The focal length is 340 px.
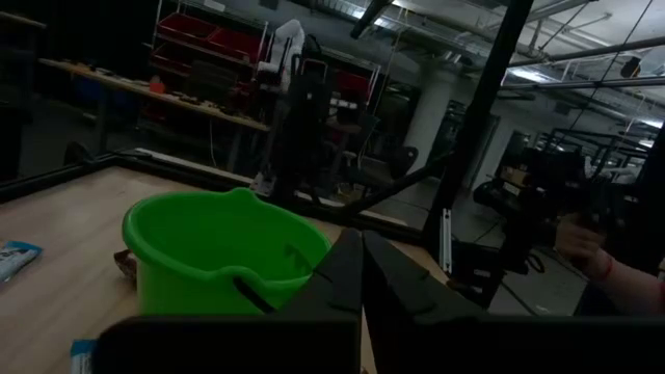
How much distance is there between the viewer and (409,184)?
775 mm

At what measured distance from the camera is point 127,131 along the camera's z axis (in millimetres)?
3808

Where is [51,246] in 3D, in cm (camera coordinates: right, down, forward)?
(-33.8, 6.8, 39.7)

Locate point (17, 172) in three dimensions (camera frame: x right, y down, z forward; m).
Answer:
(-2.068, -0.111, 2.167)

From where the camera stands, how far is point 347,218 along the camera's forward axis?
31.28 inches

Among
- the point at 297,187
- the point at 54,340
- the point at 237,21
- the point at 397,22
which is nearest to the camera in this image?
the point at 54,340

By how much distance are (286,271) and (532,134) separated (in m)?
5.186

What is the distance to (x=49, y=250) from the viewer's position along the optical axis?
0.388m

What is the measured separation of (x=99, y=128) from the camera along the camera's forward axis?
10.144 feet

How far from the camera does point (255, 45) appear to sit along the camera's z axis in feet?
13.261

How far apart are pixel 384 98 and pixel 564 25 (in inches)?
93.57

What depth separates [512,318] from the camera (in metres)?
0.035

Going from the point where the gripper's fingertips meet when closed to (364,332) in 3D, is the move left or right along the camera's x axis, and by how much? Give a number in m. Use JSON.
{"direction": "right", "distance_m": 0.027}

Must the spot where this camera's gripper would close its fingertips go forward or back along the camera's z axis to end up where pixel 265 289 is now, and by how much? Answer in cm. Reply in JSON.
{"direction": "forward", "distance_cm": 10.5}

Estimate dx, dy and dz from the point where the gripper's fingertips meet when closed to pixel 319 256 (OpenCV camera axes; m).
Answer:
(-0.024, 0.041, 0.195)

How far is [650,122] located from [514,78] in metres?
1.772

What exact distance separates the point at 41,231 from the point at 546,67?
5606 mm

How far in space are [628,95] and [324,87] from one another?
5.540 metres

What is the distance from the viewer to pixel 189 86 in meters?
3.371

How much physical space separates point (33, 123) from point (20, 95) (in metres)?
0.351

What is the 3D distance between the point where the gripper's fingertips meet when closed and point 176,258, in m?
0.250

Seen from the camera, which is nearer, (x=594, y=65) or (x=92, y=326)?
(x=92, y=326)

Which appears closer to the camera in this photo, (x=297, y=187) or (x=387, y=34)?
(x=297, y=187)

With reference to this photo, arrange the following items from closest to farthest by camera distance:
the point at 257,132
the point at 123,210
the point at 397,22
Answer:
the point at 123,210 → the point at 257,132 → the point at 397,22

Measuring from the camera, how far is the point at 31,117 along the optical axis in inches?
138.89

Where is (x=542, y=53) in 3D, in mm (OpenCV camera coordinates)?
(2842, -1863, 4540)

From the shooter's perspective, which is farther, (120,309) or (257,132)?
(257,132)
